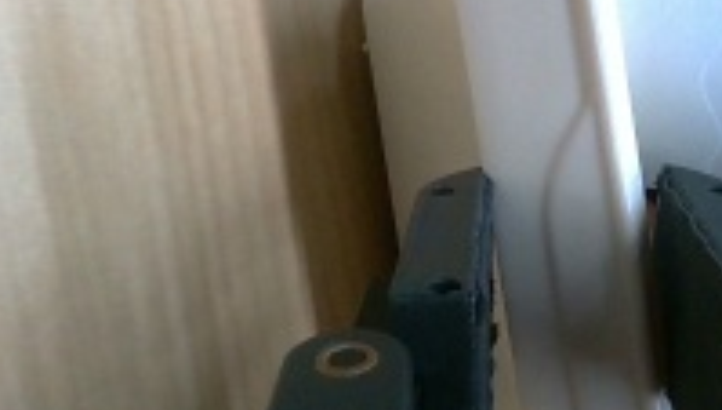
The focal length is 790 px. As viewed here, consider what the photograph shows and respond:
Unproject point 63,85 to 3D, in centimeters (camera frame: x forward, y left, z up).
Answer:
(10.4, 3.6, 1.5)

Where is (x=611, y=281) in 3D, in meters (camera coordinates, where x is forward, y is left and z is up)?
(0.089, -0.029, -0.009)

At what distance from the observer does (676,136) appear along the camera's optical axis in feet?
0.35

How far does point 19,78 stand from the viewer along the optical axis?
100 mm

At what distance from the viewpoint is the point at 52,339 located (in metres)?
0.10

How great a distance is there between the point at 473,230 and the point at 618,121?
2.1cm

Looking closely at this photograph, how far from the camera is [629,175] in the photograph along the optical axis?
0.09 m

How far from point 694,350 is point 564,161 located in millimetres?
26

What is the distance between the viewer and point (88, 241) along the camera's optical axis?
0.10 meters

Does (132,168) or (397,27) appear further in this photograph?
(397,27)

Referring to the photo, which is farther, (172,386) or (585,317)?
(172,386)

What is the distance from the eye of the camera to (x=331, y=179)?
0.15 m

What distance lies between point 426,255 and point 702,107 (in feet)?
0.16

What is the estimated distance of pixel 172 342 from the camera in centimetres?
11.4

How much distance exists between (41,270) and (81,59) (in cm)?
2.7

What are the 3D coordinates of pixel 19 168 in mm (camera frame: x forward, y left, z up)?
(98, 38, 4)

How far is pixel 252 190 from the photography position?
13.0 centimetres

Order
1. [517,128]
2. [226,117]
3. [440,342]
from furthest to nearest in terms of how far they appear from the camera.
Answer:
[226,117], [517,128], [440,342]

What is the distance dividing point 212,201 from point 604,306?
0.201 ft

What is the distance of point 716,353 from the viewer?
7.0 centimetres

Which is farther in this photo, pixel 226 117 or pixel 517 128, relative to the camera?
pixel 226 117

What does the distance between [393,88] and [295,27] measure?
0.066 ft

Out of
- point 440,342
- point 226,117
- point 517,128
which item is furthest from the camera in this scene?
point 226,117
